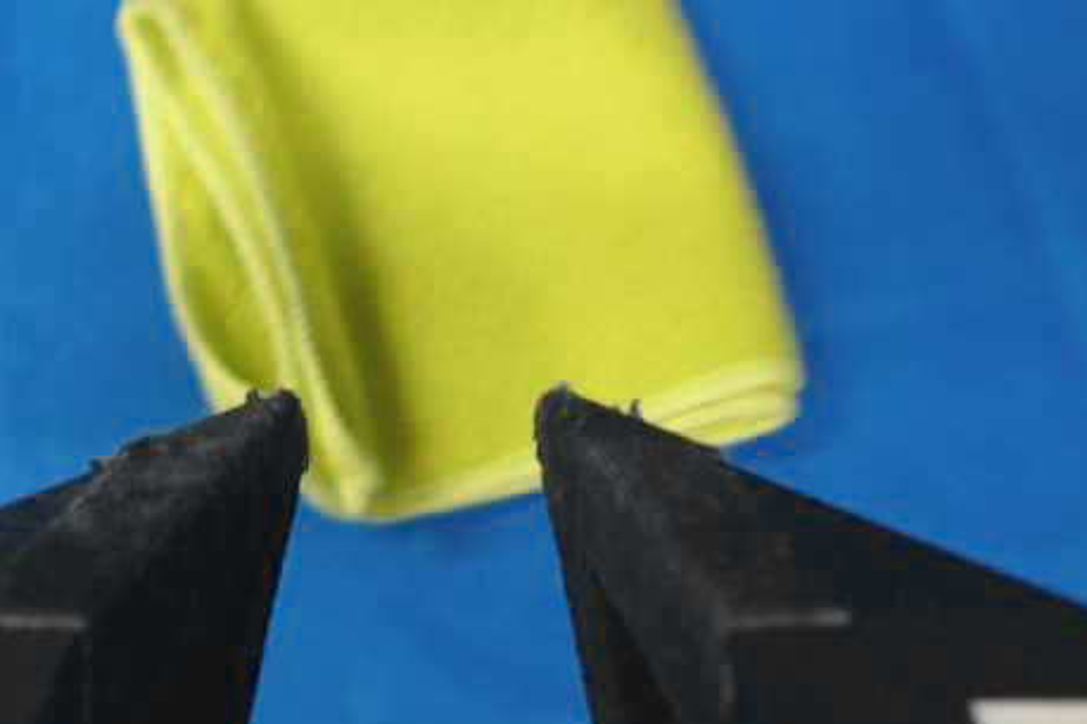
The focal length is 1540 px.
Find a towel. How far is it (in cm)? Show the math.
Pixel: (478, 176)
Edges: (170, 293), (727, 126)
Span in the image = √((727 − 170)² + (293 − 126)²) = 581 px
Actual span ≈ 14.5 cm
Distance from the camera = focal length × actual span / span in the image = 1540 × 14.5 / 581 = 38.4 cm
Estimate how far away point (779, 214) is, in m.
0.386
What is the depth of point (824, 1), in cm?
41.1
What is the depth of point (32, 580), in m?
0.095
